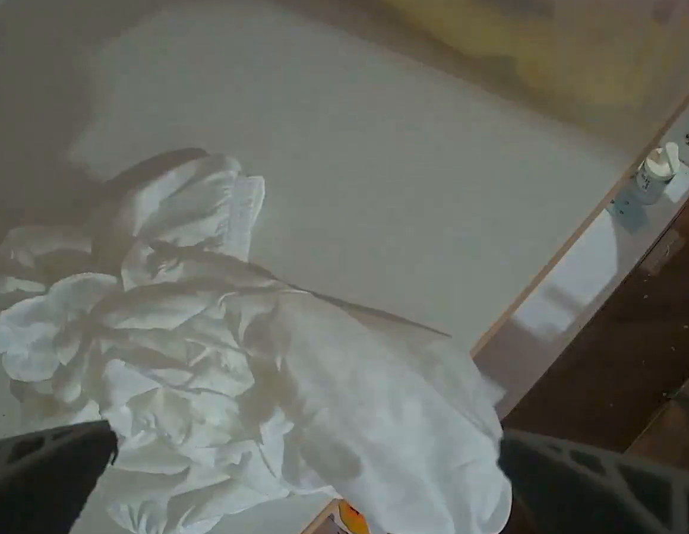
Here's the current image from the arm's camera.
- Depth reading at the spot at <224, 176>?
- About 327 millimeters
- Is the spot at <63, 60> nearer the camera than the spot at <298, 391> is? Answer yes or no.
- No
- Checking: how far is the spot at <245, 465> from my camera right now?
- About 256 millimeters
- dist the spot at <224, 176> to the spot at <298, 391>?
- About 144 millimeters
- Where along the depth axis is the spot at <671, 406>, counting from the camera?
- About 816 millimeters
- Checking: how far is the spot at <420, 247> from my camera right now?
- About 315 millimeters
